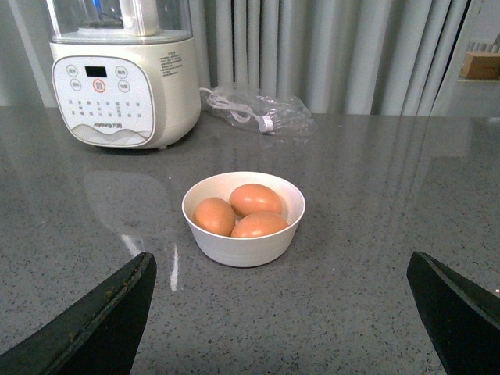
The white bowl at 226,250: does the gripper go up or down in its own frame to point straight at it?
Down
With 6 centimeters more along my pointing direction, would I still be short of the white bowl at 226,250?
Yes
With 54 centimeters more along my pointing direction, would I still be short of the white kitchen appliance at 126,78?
No
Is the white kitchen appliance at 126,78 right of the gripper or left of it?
Left
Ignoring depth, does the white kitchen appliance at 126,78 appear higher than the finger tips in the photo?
Yes
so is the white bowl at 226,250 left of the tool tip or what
Yes
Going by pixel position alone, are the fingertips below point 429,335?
No
